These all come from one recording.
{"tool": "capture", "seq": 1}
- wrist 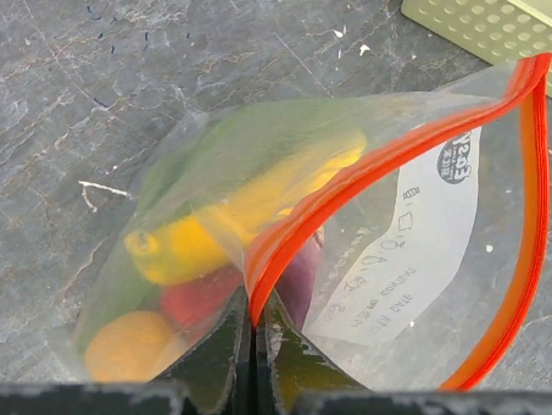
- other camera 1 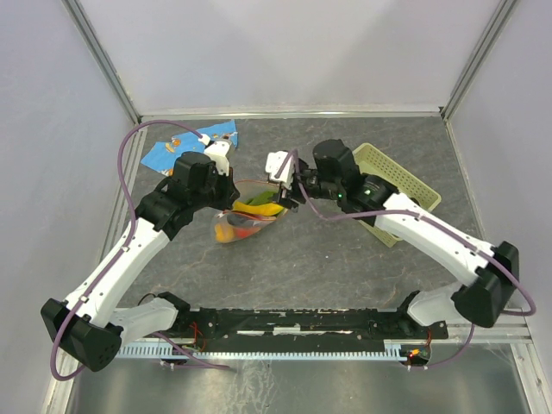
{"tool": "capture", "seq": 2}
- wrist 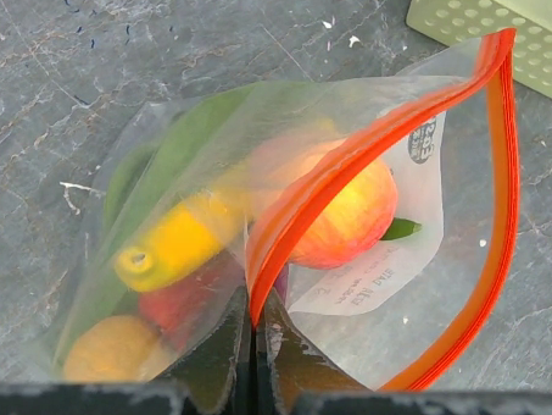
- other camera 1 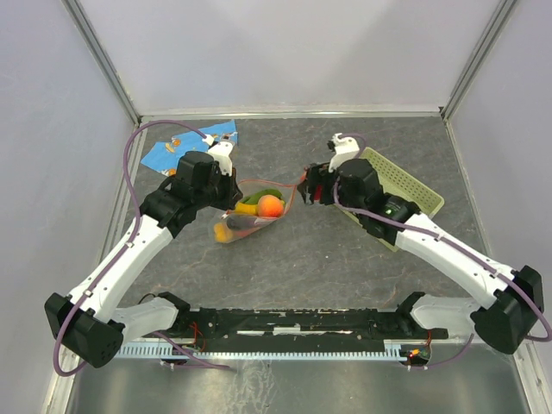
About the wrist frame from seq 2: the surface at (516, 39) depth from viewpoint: 0.37m
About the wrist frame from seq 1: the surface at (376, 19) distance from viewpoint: 0.42m
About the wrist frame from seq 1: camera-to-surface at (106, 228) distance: 0.35m
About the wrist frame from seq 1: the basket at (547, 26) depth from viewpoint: 0.36m
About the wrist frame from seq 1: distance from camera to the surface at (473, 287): 0.41m
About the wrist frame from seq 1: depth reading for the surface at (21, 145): 0.34m
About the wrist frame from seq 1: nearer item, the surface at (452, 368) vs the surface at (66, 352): The surface at (66, 352)
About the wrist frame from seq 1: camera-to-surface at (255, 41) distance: 0.39m
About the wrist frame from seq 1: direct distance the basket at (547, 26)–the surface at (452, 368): 0.27m
